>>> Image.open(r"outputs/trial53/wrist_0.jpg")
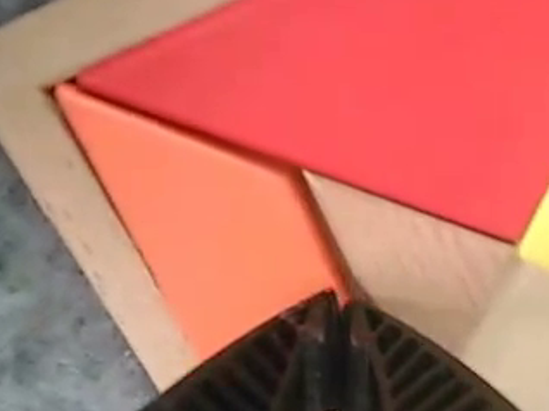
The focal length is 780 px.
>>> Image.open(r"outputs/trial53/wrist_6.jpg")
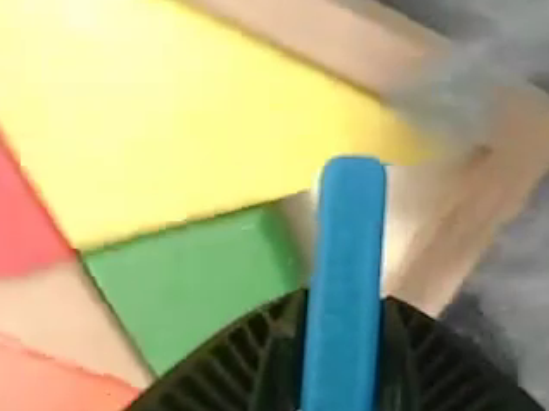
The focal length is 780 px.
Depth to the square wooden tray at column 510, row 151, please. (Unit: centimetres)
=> Around 12.3 cm
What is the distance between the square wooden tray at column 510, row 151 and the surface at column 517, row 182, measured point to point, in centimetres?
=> Around 0.6 cm
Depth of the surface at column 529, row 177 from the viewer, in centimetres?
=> Around 12.5 cm
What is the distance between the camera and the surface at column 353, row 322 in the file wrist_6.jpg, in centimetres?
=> Around 11.1 cm
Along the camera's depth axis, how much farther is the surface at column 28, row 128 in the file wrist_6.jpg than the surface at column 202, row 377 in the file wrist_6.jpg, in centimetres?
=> Around 2.6 cm
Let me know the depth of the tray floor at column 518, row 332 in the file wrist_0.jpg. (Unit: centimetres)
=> Around 13.3 cm
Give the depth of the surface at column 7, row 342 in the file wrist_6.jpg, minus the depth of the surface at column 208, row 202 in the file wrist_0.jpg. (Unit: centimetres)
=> 3.3 cm
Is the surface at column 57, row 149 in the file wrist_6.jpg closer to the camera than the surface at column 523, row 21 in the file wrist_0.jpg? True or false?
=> False
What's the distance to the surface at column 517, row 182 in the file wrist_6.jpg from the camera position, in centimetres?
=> Around 12.5 cm
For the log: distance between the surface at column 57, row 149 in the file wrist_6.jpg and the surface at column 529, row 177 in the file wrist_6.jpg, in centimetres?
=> Around 7.7 cm
